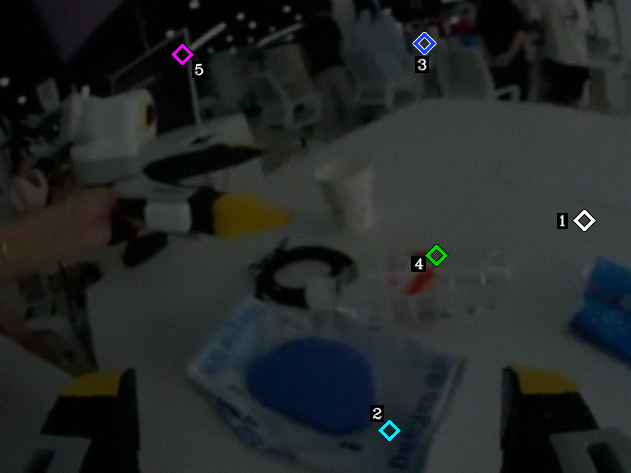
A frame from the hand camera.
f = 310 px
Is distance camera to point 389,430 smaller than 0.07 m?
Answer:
No.
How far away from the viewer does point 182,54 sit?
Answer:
0.546 m.
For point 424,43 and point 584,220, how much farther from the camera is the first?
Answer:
2.511 m.
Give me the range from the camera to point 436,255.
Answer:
0.322 m.
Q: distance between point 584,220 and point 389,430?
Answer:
0.336 m.
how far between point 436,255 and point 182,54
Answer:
0.620 m.
